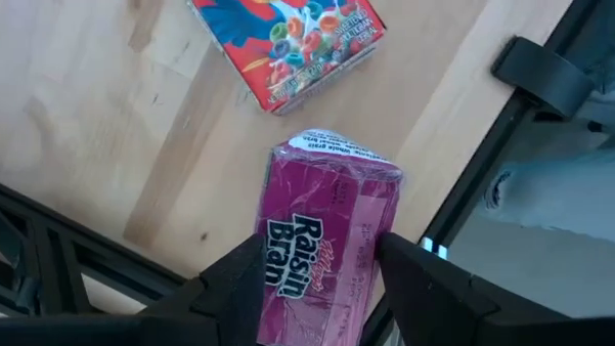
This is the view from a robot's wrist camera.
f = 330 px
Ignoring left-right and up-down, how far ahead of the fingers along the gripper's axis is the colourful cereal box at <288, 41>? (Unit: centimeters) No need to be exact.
Looks like 9 cm.

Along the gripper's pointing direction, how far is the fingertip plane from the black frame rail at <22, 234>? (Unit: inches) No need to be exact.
About 3 in along the axis.

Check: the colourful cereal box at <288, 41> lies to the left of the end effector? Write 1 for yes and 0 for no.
1

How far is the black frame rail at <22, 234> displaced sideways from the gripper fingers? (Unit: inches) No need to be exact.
From here, 7 in to the left.

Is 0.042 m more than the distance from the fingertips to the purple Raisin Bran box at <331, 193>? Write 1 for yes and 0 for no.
1

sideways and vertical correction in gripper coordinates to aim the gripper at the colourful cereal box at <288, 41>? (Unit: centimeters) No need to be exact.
Move the gripper 1 cm to the left and 7 cm up.

